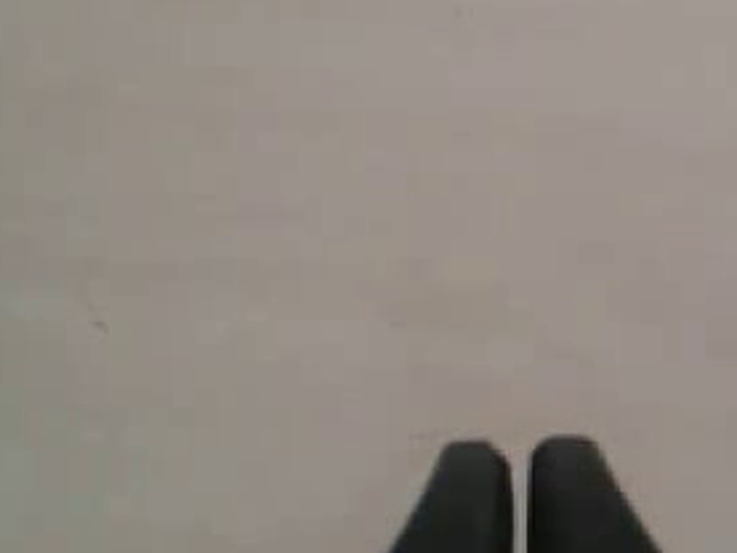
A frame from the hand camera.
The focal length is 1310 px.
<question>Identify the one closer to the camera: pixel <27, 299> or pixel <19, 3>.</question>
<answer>Comparing pixel <27, 299> with pixel <19, 3>, the nearer to the camera is pixel <27, 299>.</answer>
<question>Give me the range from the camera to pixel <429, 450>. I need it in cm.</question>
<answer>Along the camera's viewing axis, pixel <429, 450> is 34.9 cm out.</answer>
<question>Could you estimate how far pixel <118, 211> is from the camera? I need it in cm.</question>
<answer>The camera sees pixel <118, 211> at a depth of 42.4 cm.</answer>
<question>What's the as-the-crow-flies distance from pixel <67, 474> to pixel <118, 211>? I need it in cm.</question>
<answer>From pixel <67, 474> to pixel <118, 211> it is 10.7 cm.</answer>
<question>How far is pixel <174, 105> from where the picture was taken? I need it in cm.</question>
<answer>In camera coordinates, pixel <174, 105> has a depth of 47.3 cm.</answer>
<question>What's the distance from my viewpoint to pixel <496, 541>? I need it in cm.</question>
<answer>Pixel <496, 541> appears at a camera distance of 9.7 cm.</answer>
